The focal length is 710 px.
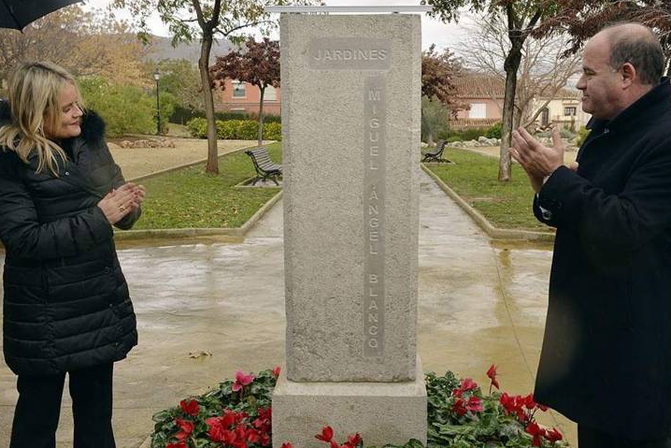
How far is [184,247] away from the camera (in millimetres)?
9816

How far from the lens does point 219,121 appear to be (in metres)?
49.0

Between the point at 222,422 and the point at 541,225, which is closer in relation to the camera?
the point at 222,422

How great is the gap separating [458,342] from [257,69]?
2884cm

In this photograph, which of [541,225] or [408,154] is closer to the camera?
[408,154]

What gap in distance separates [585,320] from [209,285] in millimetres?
5601

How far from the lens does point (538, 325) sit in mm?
6056

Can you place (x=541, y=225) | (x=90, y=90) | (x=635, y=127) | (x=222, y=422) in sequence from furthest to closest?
(x=90, y=90) > (x=541, y=225) > (x=222, y=422) > (x=635, y=127)

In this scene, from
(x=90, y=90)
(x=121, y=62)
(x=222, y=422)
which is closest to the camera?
(x=222, y=422)

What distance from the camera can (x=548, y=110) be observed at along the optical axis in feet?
208

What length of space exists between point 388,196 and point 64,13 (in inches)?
1625

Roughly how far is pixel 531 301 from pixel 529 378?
216 cm

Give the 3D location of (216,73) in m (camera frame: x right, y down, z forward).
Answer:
(-6.11, -7.72, 36.57)

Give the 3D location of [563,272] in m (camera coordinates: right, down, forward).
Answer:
(0.83, 0.18, 2.57)

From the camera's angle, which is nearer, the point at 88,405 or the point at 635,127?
the point at 635,127

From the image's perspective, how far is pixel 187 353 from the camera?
5369 millimetres

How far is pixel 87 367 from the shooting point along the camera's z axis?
9.21ft

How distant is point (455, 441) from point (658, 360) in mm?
1179

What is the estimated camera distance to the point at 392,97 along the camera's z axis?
2.87 metres

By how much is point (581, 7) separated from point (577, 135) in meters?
35.4

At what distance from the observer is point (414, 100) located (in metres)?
2.89

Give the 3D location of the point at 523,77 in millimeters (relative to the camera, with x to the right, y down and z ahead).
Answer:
(8761, -6825, 32897)

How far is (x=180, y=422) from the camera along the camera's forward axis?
342cm
